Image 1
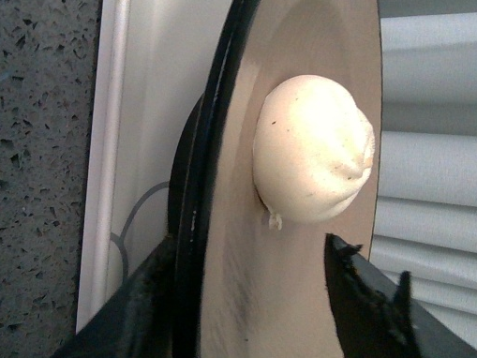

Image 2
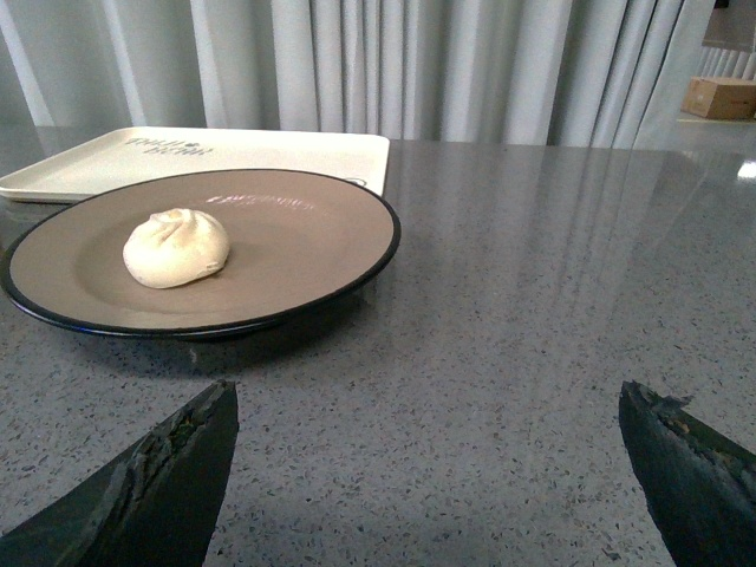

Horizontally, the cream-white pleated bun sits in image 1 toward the right.
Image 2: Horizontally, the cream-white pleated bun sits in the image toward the left.
